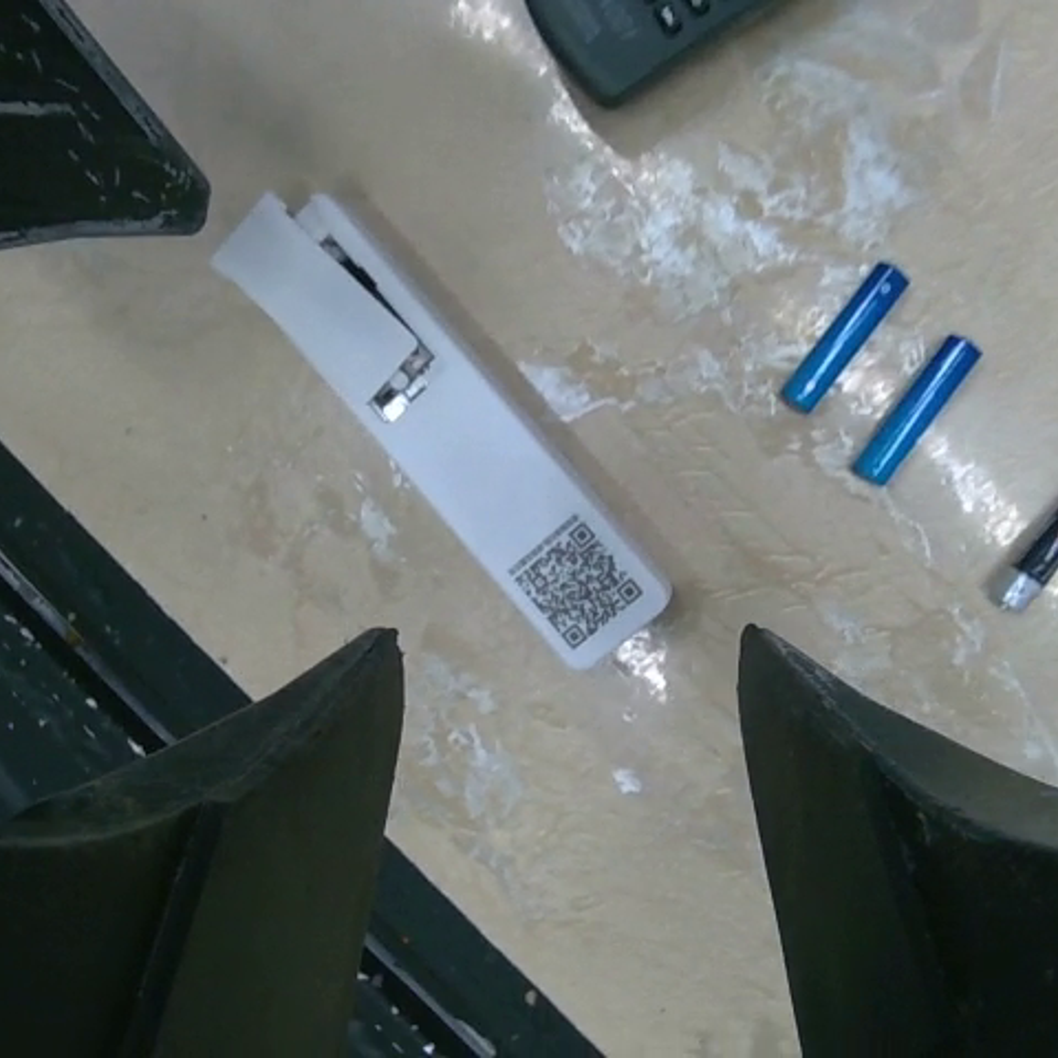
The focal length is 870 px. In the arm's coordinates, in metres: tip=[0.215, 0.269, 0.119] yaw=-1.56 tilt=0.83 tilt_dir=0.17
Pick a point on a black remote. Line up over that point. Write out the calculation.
Black remote: pixel (616, 45)
Spot straight below the gripper: (627, 591)
Offset right in the image ~ -0.002 m
Offset up in the image ~ 0.136 m
Image right, in the arm's axes = (cos(yaw), sin(yaw)) = (cos(-1.56), sin(-1.56)) = (0.011, -1.000)
Image up, in the arm's axes = (-sin(yaw), cos(yaw)) = (1.000, 0.011)
Move = offset right * image right + offset up * image up = -0.002 * (0.011, -1.000) + 0.136 * (1.000, 0.011) = (0.136, 0.003) m
Target = tip + move = (0.215, 0.269) + (0.136, 0.003) = (0.351, 0.272) m
Distance to move = sqrt(0.136**2 + 0.003**2) = 0.136 m
Lined up to begin with (within 0.02 m)? 0.136 >= 0.02, so no
